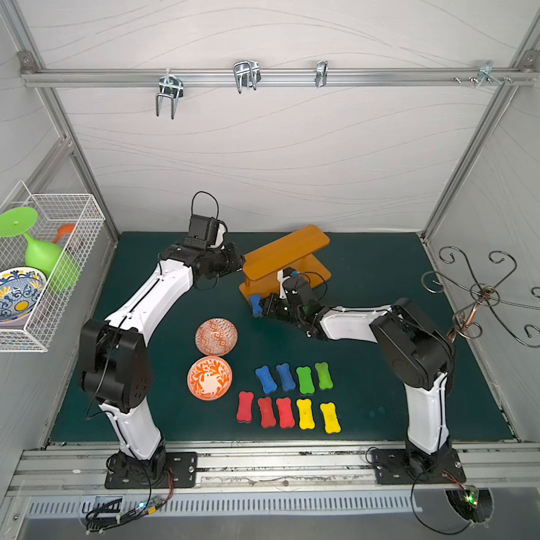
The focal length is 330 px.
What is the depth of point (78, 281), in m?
0.706
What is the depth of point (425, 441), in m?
0.633
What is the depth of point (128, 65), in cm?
82.1
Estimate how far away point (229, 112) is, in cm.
91.8
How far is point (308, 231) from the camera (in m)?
1.055
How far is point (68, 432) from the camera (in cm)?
83.0
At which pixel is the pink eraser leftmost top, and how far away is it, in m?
(245, 413), 0.822 m
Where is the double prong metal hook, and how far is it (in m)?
(173, 87), 0.798 m
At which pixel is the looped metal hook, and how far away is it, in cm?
(247, 73), 78.2 cm
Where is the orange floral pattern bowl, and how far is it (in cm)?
(209, 378), 88.6 cm
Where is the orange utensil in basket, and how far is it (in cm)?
(63, 229), 78.7 cm
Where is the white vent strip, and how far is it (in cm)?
(371, 501), 72.0 cm
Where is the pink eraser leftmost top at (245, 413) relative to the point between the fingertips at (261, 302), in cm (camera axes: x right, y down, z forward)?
-4.1, 25.8, -16.4
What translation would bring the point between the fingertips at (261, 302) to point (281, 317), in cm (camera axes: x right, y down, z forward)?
5.2, 2.7, -10.7
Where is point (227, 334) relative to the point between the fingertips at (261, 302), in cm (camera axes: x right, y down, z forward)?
-9.7, 9.0, -2.8
